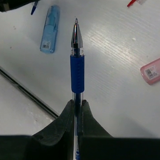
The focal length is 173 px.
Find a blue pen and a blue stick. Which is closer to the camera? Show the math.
Blue pen: pixel (77, 62), depth ≈ 12.4 cm
Blue stick: pixel (49, 34), depth ≈ 29.9 cm
Comparison: 12.4 < 29.9
Closer to the camera: blue pen
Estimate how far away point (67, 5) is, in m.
0.303
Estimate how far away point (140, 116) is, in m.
0.252
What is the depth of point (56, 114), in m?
0.303
